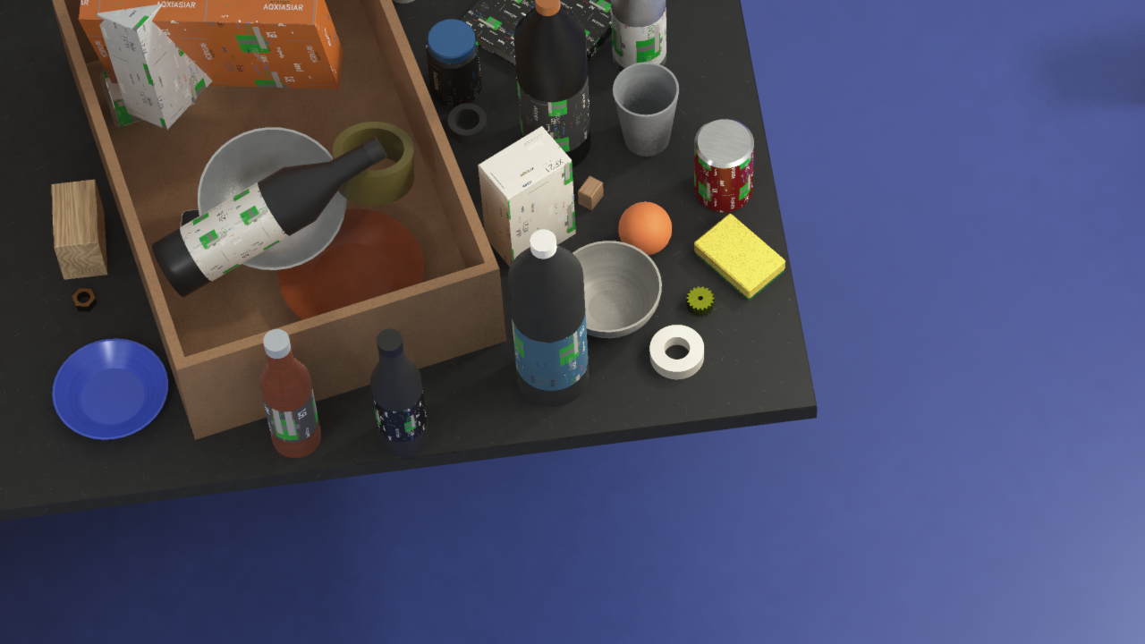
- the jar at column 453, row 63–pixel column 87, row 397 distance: 2.0 feet
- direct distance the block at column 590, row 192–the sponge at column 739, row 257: 0.7 feet
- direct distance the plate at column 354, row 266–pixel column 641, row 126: 1.3 feet
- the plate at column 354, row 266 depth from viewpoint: 13.6 feet
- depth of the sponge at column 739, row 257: 13.5 feet
